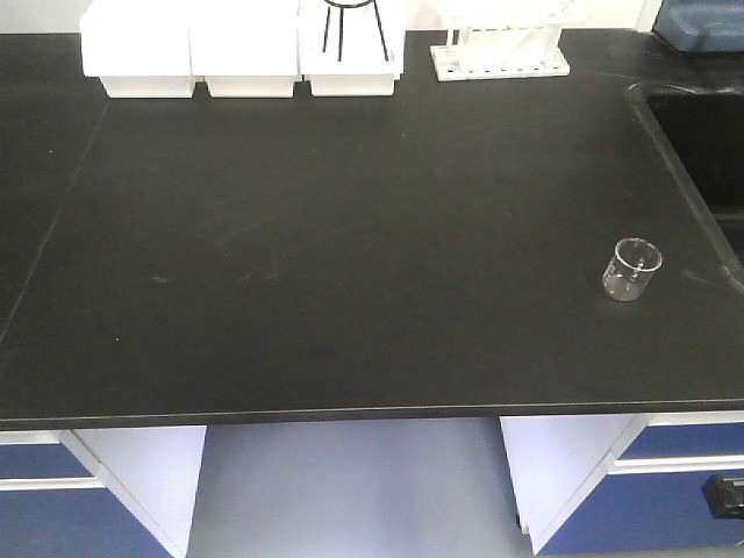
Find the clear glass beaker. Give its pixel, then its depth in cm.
(626, 277), 66.0 cm
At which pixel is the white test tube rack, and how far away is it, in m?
(486, 38), 0.931 m
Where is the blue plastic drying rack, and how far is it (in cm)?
(695, 26), 96.3 cm
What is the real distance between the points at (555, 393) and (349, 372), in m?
0.210
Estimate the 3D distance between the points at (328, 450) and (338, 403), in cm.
82.0
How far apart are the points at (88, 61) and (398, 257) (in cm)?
56.3
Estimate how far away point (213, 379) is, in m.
0.585
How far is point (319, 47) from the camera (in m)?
0.999
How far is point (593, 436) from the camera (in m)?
0.823
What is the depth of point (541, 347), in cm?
61.1
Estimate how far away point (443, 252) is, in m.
0.698
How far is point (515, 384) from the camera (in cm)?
58.5
